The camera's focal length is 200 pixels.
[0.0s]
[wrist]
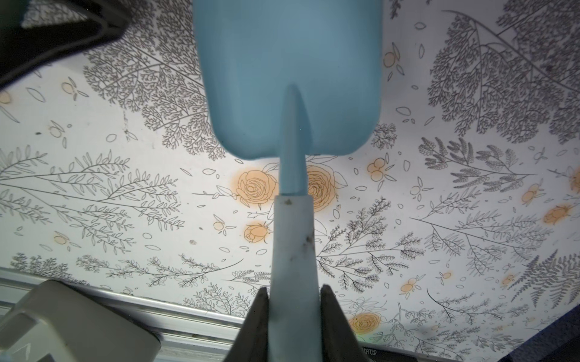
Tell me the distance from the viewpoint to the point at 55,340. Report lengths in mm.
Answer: ~158 millimeters
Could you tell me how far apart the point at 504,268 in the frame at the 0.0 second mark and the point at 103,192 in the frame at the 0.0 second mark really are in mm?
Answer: ~376 millimeters
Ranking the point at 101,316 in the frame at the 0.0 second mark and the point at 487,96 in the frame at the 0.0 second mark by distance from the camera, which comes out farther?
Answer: the point at 101,316 in the frame at the 0.0 second mark
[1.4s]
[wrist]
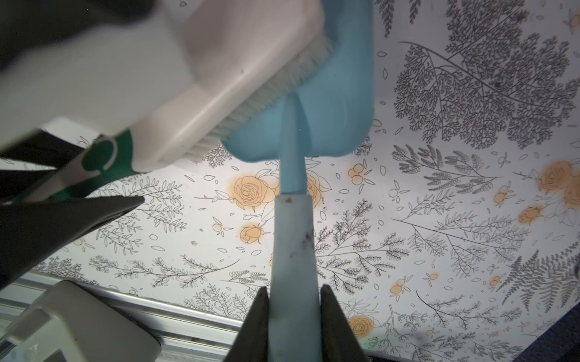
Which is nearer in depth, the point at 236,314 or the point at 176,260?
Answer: the point at 176,260
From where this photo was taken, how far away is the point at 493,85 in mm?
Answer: ~157 millimeters
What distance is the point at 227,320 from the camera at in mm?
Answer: ~223 millimeters
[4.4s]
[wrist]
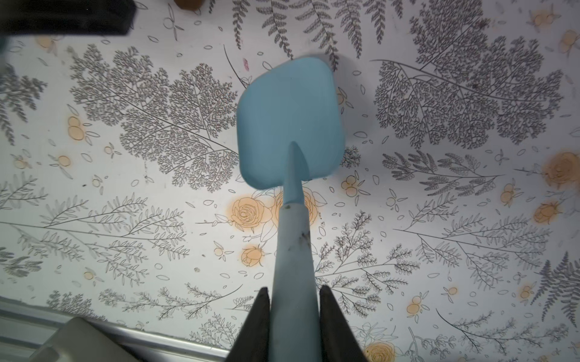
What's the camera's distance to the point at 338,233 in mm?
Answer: ~185 millimeters
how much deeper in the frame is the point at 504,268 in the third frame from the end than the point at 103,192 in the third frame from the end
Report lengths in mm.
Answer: ~74 millimeters
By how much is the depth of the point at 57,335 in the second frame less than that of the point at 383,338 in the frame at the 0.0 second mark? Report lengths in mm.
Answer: 85 millimeters
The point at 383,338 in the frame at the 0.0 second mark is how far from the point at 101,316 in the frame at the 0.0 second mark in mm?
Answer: ~304 millimeters
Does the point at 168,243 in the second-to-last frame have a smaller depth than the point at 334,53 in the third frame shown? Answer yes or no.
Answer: no
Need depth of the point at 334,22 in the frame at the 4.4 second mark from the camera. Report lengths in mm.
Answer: ~148 millimeters
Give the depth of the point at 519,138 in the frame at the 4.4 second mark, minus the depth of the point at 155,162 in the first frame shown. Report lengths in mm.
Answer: 37 millimeters
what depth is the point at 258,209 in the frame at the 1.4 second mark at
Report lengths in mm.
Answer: ~178 millimeters
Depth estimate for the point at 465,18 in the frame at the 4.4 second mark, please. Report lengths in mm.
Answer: ~151 millimeters
